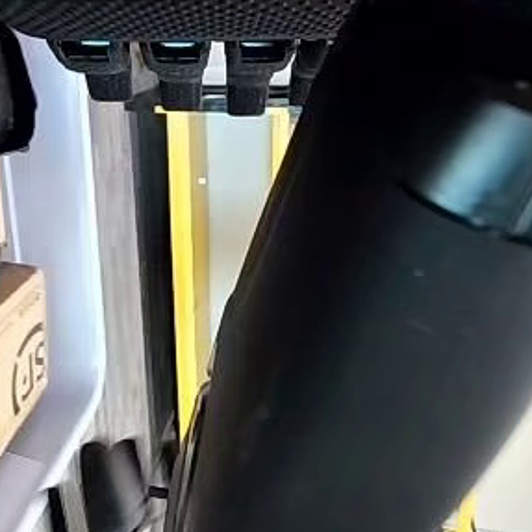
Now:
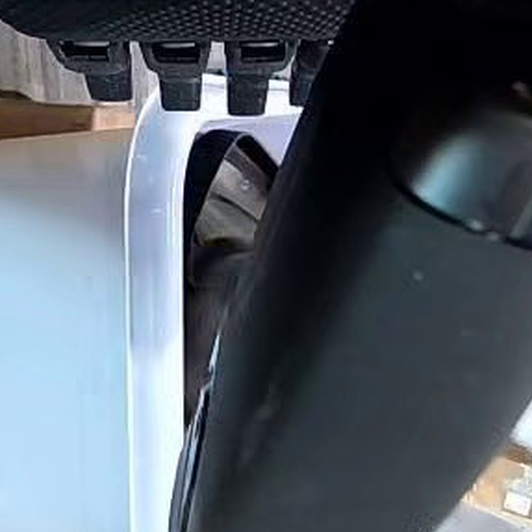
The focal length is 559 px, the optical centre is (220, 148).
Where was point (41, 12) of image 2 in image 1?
on the gripper
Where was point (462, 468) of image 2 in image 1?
on the gripper
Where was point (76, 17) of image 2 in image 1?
on the gripper
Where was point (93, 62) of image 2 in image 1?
on the gripper
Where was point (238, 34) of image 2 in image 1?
on the gripper
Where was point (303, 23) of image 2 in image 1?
on the gripper
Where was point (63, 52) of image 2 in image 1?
on the gripper
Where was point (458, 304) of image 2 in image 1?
on the gripper
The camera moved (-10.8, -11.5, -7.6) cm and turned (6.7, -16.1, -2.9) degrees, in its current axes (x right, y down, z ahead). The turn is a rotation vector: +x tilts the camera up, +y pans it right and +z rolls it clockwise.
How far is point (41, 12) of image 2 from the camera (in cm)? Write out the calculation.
In image 1: it moves with the camera, so can't triangulate
Depth by eye: about 8.7 cm
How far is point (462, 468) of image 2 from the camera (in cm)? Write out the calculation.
In image 1: it moves with the camera, so can't triangulate
Depth by eye: about 7.8 cm
